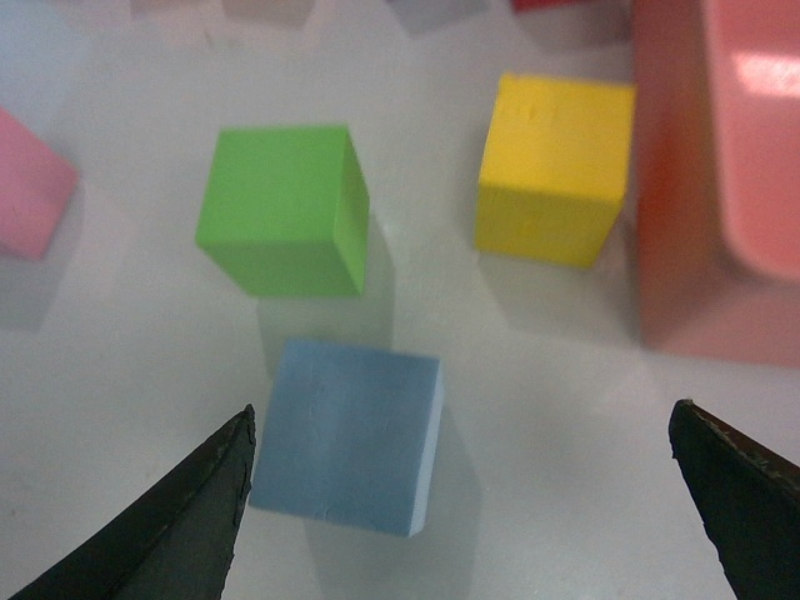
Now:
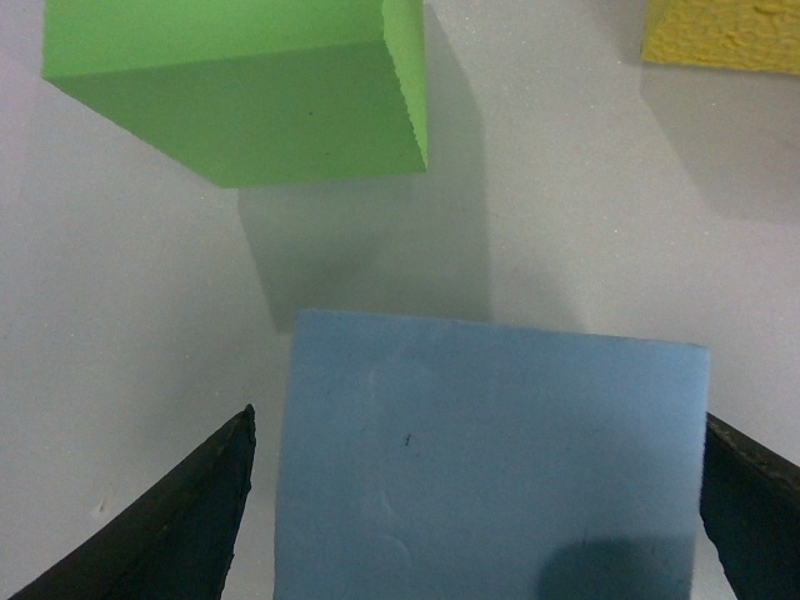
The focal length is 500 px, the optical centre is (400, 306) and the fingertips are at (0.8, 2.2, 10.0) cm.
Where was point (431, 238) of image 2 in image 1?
[361, 331]
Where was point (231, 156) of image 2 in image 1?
[261, 280]
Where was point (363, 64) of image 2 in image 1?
[324, 248]
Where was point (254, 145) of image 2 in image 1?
[273, 276]
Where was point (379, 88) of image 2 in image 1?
[331, 258]
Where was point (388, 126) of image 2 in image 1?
[338, 274]
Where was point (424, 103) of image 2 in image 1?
[362, 262]
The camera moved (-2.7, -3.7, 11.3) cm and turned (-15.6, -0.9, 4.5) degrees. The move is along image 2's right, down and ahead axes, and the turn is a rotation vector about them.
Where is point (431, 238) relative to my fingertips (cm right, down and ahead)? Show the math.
Same point in image 1: (361, 331)
Lens distortion: small
Corrected for the turn = (361, 331) rotated by (15.6, 0.9, -4.5) degrees = (365, 196)
Parallax in x = 365 - 431 = -66 px
Pixels from centre = 365 - 400 = -35 px
Depth = (focal length * move right - pixels from centre * move ahead) / parallax = (500 * (-2.7) - (-35) * 11.3) / (-66) = (-1350 - (-395.5)) / (-66) = -954.5 / (-66) = 14.5 cm
Right of the camera = (x - centre x) * depth / focal length = (431 - 400) * 14.5 / 500 = 0.9 cm
Down from the camera = (y - centre y) * depth / focal length = (238 - 306) * 14.5 / 500 = -2.0 cm
Offset = (right, down, depth) - fingertips = (0.9, -2.0, 14.5) - (0.8, 2.2, 10.0) = (0.1, -4.2, 4.5) cm
Would the fingertips close on that exact spot? no
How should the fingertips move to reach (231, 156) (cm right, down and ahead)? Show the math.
Same point in image 1: (261, 280)
Lens distortion: small, but the parallax is too slight for a reliable depth
Depth: about 12.5 cm
Right of the camera = (x - centre x) * depth / focal length = (231 - 400) * 12.5 / 500 = -4.2 cm
Down from the camera = (y - centre y) * depth / focal length = (156 - 306) * 12.5 / 500 = -3.8 cm
Offset = (right, down, depth) - fingertips = (-4.2, -3.8, 12.5) - (0.8, 2.2, 10.0) = (-5.0, -6.0, 2.5) cm
Would the fingertips close on that exact spot? no
